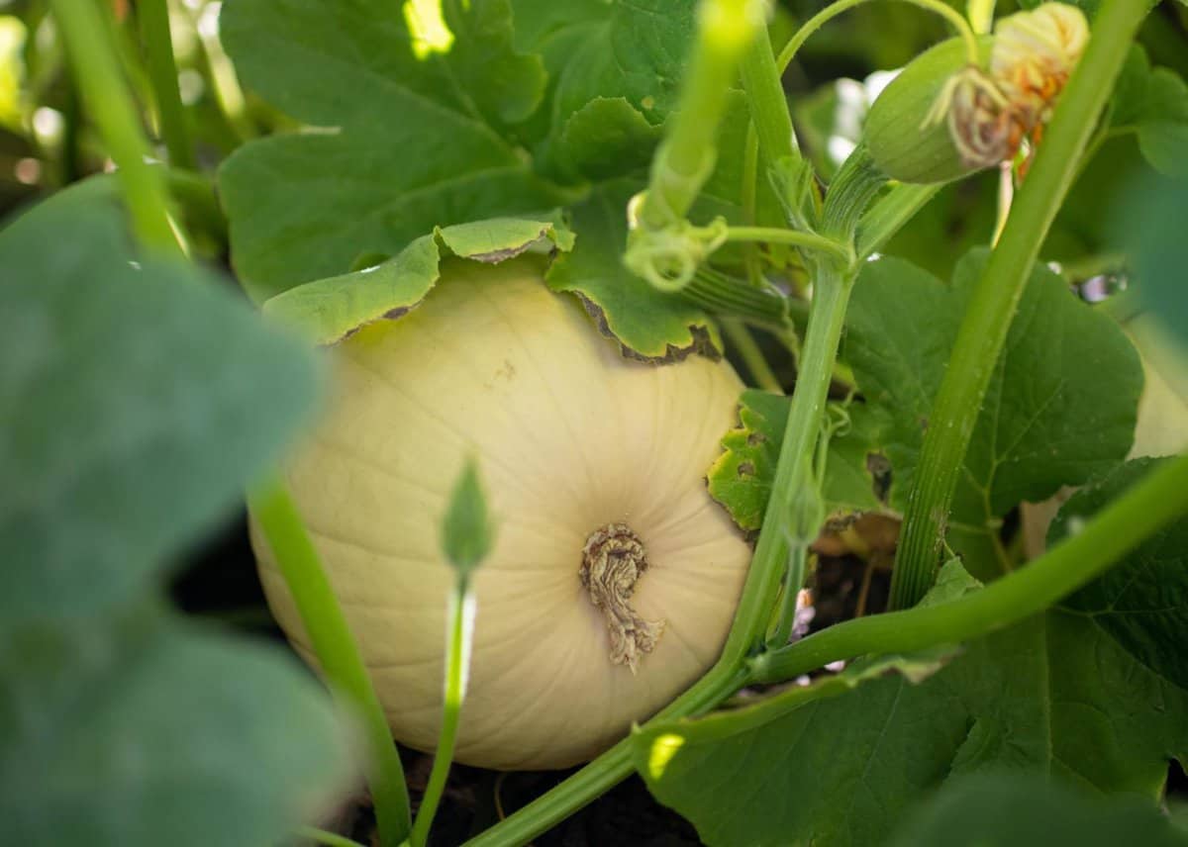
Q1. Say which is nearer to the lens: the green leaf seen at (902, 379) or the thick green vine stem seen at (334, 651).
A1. thick green vine stem

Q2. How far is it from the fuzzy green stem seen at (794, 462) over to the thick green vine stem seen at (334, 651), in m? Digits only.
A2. 0.206

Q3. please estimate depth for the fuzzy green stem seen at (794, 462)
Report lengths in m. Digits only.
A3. 0.752

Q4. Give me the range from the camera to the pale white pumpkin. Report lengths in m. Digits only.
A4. 0.771

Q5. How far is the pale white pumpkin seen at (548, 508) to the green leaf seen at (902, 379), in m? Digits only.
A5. 0.172

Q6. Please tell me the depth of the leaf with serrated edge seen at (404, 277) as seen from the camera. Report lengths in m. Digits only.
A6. 0.750

